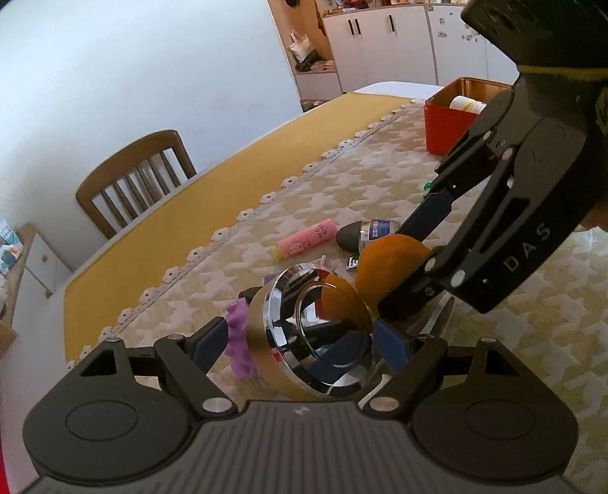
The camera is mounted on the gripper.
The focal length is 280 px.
Operator: How far back from the lens is the surface at (307, 416)?
A: 2.1 inches
B: 1.0 inches
Robot: A
Operator: Looking at this photo, is the chair at (133, 179) farther from the camera than the orange ball at (391, 262)?
A: Yes
B: No
Robot: A
Operator: Tell me how far into the scene the surface at (403, 344) sits, measured from the camera.
A: 1.2 inches
B: 4.1 inches
C: 2.3 inches
Robot: B
Operator: The orange ball at (391, 262) is how far from the chair at (133, 179)?
A: 40.6 inches
B: 82.6 inches
Robot: A
Operator: At what distance from the camera does the worktop at (213, 182) appear?
A: 15.7 inches
B: 32.6 inches
Robot: A
Operator: Tell me the distance from the viewpoint to the surface at (351, 270).
A: 8.7 inches
B: 4.8 inches
C: 29.2 inches
D: 16.0 inches
Robot: A
Operator: Which one is more in the foreground, the surface at (429, 336) or the surface at (415, 87)?
A: the surface at (415, 87)
B: the surface at (429, 336)
Robot: B
Operator: Compute the norm of the vector from the surface at (307, 416) to the worktop at (213, 182).
A: 5.2 inches
B: 15.6 inches
C: 27.0 inches
D: 9.0 inches
Robot: B
